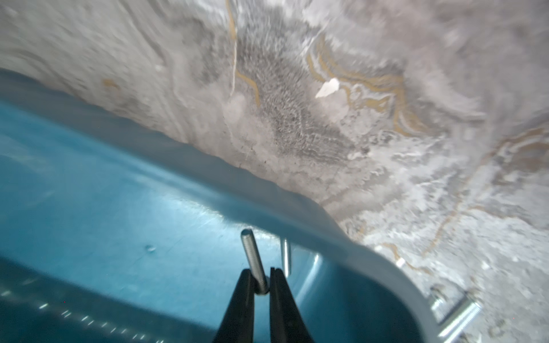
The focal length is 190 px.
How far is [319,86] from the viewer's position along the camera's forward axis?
101mm

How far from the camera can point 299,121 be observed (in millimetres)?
105

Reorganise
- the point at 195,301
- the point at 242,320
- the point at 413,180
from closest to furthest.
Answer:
the point at 242,320, the point at 413,180, the point at 195,301

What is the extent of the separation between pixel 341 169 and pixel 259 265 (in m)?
0.07

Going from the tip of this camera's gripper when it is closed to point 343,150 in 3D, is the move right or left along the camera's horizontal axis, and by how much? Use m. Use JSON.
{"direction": "right", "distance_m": 0.043}

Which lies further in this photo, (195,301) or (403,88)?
(195,301)

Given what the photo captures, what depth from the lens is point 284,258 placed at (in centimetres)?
12.4

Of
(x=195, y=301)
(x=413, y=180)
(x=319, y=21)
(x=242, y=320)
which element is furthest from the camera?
(x=195, y=301)

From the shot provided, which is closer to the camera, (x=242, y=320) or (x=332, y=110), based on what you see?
(x=242, y=320)

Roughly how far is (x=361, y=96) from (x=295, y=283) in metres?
0.12

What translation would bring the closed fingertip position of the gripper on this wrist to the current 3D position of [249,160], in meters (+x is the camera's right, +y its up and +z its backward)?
(-0.010, 0.056, -0.016)

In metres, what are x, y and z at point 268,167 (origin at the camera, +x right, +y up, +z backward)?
(0.002, 0.002, -0.112)

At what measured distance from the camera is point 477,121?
0.346ft

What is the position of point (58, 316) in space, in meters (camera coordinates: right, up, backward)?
(-0.137, -0.090, -0.127)

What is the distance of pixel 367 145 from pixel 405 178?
0.03 meters

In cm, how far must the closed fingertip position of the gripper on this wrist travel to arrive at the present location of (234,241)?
3.4

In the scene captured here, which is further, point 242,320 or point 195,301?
point 195,301

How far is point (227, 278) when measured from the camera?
0.425 ft

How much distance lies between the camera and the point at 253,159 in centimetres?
11.1

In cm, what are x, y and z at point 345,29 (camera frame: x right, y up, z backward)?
(3.9, 6.4, -9.4)

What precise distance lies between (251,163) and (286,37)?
0.206 ft

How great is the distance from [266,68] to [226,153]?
47 mm

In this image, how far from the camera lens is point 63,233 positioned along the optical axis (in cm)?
11.9

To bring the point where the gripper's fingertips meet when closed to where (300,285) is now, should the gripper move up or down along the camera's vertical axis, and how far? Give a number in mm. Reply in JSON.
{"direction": "down", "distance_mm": 22}

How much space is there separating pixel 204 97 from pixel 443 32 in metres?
0.12

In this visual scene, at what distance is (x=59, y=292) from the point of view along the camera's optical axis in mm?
128

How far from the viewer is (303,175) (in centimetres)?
11.3
